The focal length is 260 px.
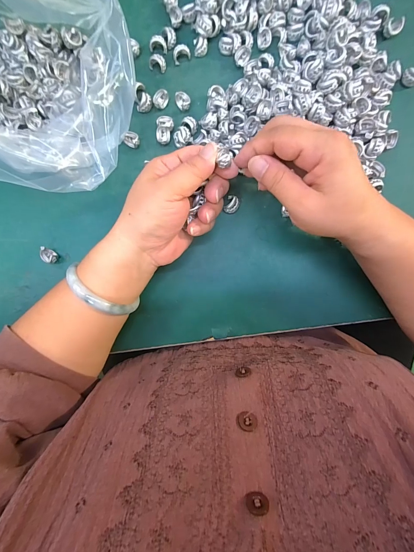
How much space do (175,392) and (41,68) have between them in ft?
1.099

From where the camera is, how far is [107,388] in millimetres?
242

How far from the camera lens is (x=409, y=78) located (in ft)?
0.853

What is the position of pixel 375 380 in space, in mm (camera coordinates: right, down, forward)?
(123, 76, 191)

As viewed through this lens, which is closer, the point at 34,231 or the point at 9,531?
the point at 9,531

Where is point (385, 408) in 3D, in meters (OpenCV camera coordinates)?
(0.116, 0.086, 0.171)

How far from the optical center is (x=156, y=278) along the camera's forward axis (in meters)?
0.277

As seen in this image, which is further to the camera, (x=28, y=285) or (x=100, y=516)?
(x=28, y=285)

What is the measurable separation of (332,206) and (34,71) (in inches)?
12.37

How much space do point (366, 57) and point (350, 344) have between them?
31.5cm

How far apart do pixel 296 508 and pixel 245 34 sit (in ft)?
1.290

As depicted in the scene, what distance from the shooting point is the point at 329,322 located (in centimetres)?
27.2

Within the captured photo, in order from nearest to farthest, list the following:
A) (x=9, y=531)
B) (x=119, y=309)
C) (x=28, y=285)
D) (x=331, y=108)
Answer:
(x=9, y=531)
(x=119, y=309)
(x=331, y=108)
(x=28, y=285)

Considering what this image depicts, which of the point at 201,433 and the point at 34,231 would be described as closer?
the point at 201,433

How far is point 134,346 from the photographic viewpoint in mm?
279

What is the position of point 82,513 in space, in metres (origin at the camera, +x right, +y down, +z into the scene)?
(-0.066, 0.127, 0.140)

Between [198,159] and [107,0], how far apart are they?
129 millimetres

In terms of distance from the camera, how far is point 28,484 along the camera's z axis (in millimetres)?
154

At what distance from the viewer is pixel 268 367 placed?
21.4cm

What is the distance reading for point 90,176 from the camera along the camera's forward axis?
0.229 m

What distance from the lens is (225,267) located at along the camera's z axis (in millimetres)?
277

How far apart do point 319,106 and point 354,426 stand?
26.8 cm

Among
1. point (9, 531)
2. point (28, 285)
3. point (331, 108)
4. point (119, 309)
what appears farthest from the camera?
point (28, 285)
